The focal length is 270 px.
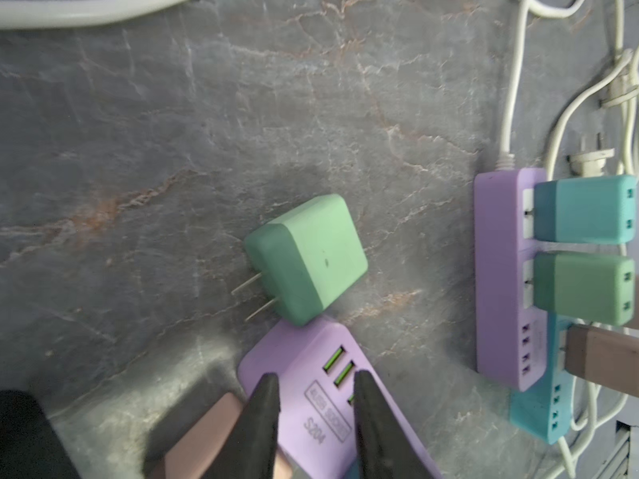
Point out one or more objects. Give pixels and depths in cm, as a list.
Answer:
- loose green plug [304, 257]: 11.2 cm
- teal strip [537, 414]: 25.0 cm

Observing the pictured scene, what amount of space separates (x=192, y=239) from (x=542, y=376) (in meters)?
0.306

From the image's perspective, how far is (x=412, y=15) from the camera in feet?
0.574

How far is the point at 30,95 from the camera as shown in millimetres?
87

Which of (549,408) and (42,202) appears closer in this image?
(42,202)

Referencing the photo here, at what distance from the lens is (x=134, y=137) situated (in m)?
0.102

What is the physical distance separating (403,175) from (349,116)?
0.171 ft

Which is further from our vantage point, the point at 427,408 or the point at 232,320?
the point at 427,408

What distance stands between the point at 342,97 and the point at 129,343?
0.492 ft

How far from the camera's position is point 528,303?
0.210 m

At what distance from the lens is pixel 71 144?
0.304ft

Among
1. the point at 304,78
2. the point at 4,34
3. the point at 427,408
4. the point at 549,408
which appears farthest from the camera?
the point at 549,408

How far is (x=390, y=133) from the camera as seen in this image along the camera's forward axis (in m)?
0.170

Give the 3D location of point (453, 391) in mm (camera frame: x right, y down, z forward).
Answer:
(106, 113, 219)

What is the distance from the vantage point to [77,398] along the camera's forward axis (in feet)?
0.322

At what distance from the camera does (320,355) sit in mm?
115

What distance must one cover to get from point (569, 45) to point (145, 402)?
47.5 cm

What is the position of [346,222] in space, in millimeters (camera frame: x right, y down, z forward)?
(12, -7, 124)
